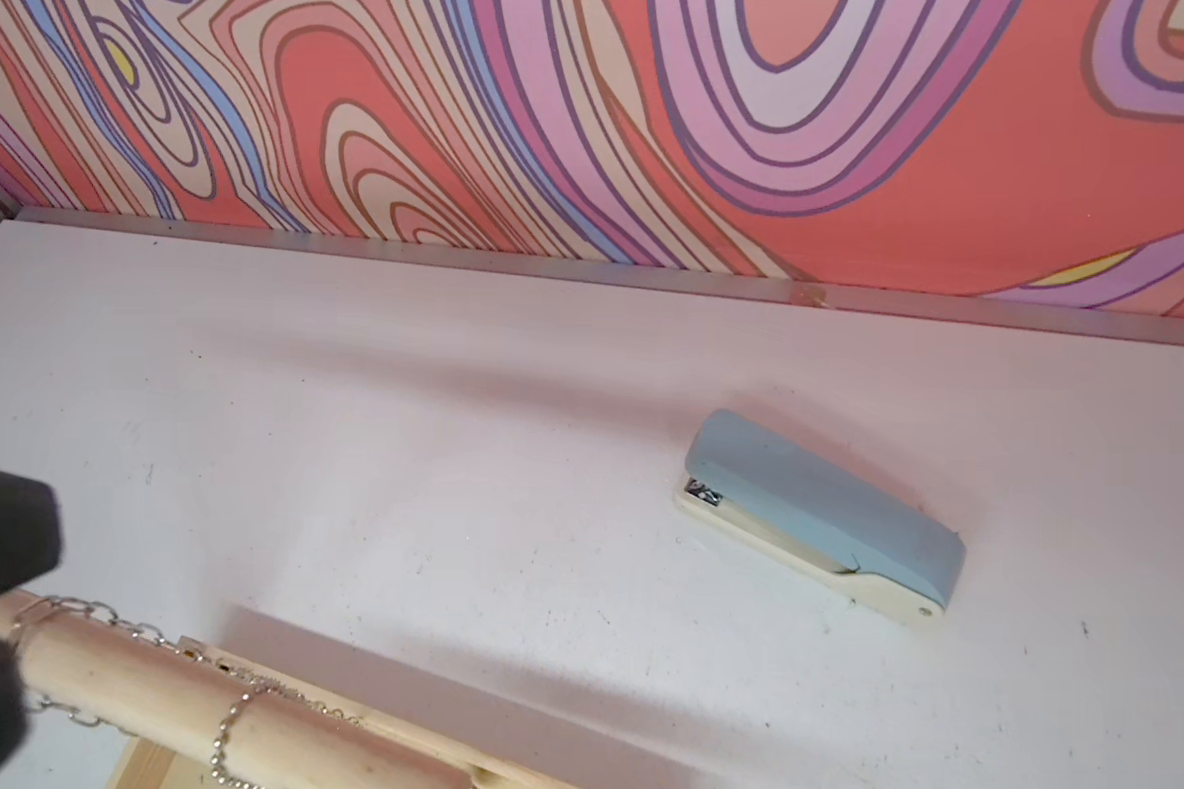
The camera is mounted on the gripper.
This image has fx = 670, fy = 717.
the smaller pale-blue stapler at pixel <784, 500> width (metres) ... 0.061
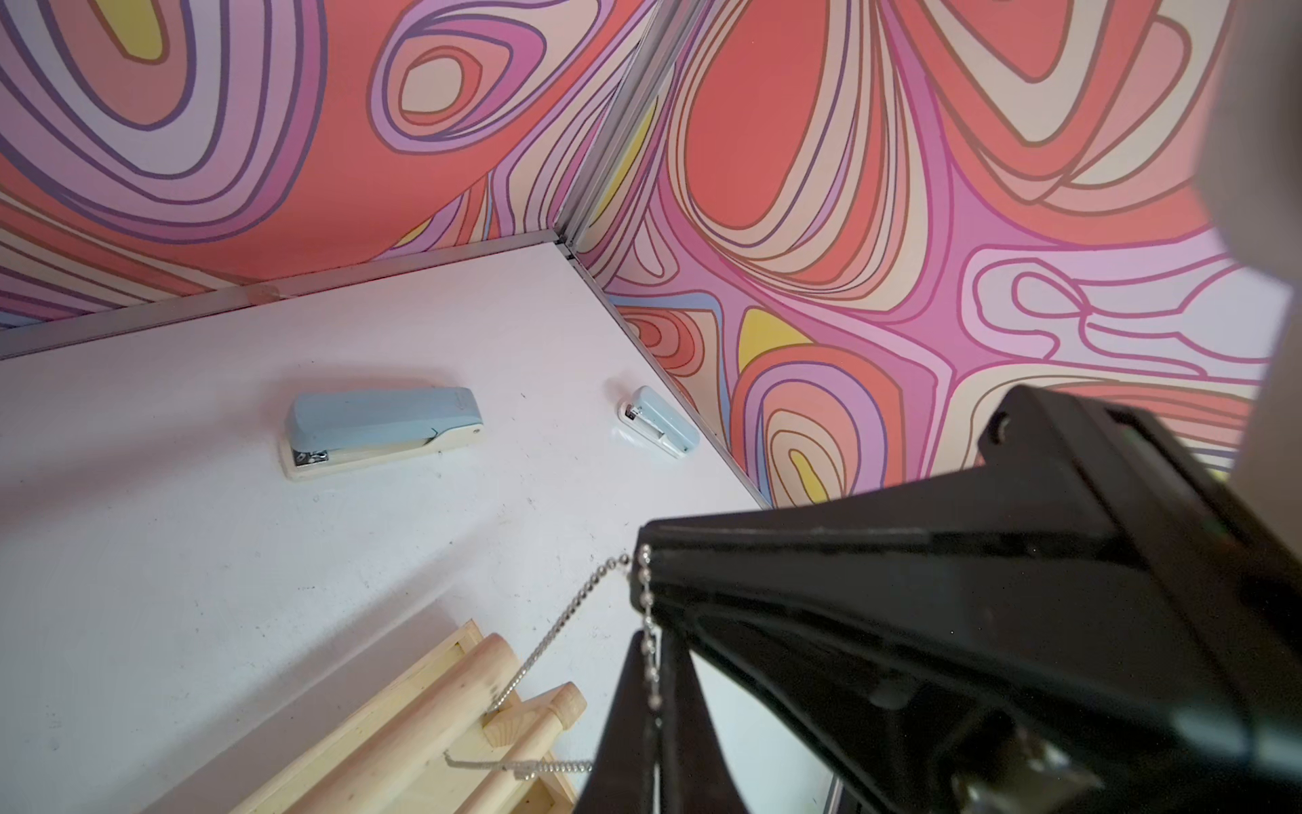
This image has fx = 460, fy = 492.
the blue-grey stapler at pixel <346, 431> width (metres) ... 0.063
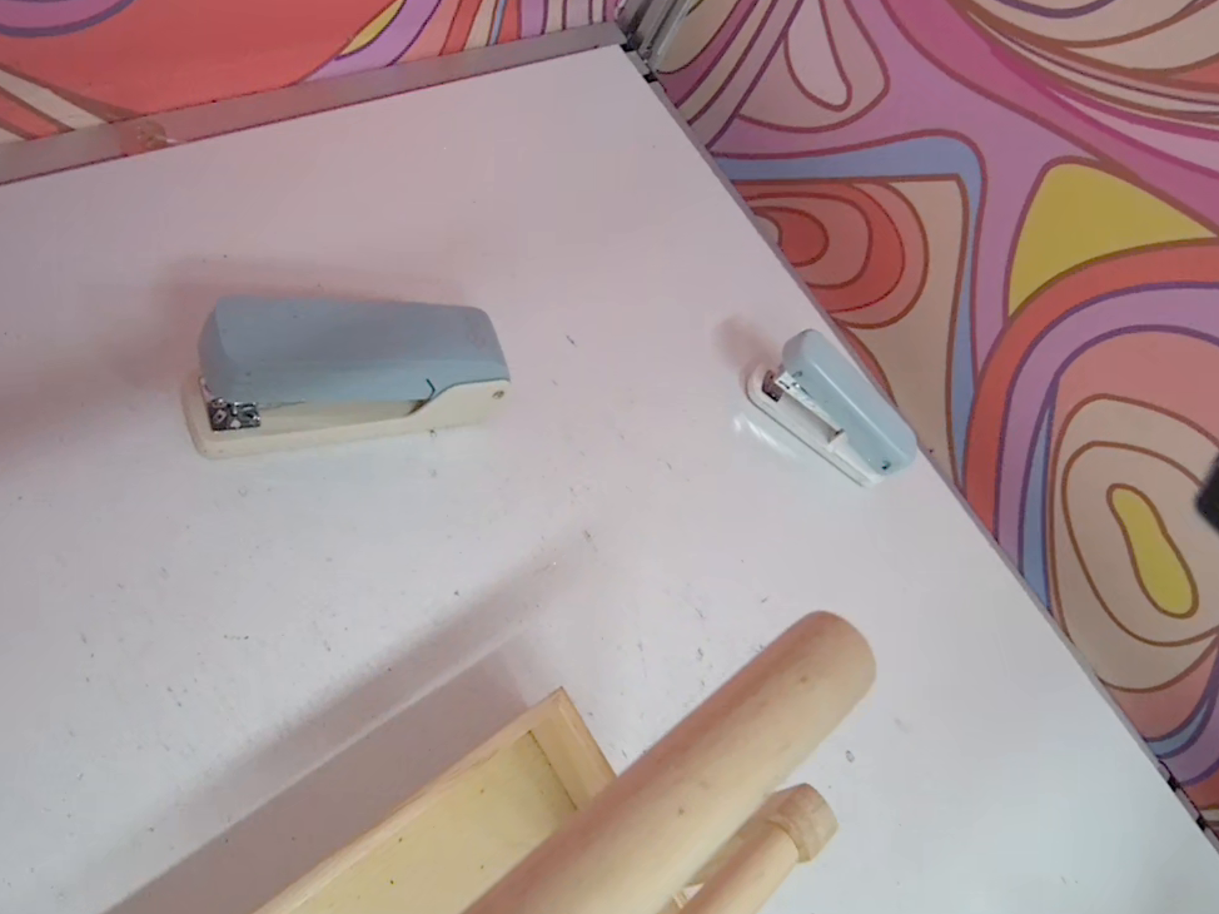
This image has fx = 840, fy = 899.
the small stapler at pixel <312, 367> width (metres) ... 0.065
